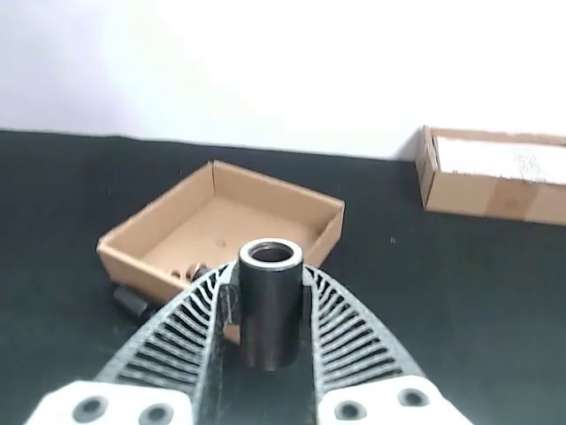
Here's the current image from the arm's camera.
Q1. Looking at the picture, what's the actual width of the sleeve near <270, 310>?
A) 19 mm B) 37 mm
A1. A)

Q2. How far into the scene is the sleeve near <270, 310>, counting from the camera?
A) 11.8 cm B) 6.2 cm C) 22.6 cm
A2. A)

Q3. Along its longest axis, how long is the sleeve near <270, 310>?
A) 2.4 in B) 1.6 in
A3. B)

